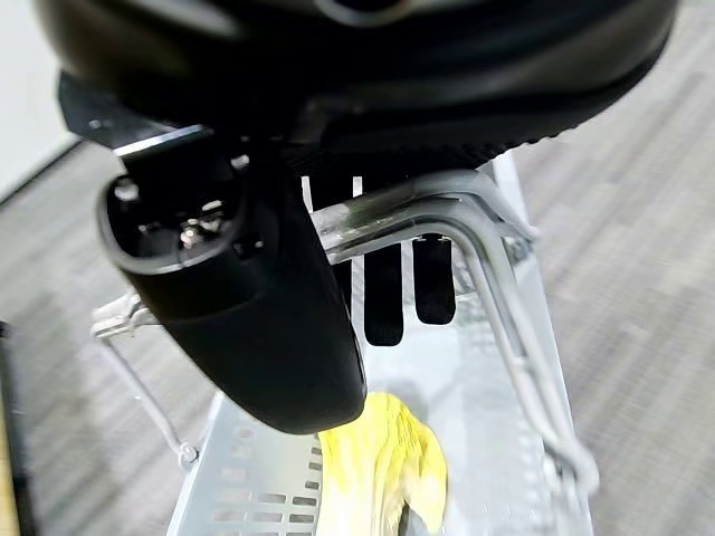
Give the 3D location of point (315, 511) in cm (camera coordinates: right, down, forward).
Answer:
(-3.8, 21.7, 31.5)

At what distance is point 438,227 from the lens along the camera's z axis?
0.088 metres

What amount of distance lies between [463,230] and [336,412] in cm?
5.7

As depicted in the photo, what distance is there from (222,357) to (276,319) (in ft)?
0.046

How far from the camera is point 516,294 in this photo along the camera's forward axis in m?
0.098

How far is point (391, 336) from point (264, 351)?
7.5cm

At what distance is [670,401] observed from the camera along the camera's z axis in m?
0.510

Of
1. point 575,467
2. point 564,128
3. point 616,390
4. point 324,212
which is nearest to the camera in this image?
point 564,128

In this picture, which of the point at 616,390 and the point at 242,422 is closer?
the point at 242,422

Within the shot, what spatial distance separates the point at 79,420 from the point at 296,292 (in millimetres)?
1126

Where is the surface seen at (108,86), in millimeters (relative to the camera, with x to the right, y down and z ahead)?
(-36, -28, 49)

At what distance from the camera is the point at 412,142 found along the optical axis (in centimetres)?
6.2

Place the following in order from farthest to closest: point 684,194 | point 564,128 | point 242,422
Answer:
point 684,194
point 242,422
point 564,128

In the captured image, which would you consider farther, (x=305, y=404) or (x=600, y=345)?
(x=600, y=345)

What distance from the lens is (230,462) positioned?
282mm

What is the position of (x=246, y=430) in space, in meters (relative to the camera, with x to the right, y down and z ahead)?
(-0.097, 0.133, 0.297)

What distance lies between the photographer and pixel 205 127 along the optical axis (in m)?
0.051

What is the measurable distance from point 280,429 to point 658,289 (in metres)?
0.759

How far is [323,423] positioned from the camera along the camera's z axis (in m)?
0.088

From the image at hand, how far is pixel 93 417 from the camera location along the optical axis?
0.861 m

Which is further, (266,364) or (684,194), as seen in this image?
(684,194)

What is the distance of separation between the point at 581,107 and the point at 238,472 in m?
0.328

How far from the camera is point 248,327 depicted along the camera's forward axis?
0.201ft
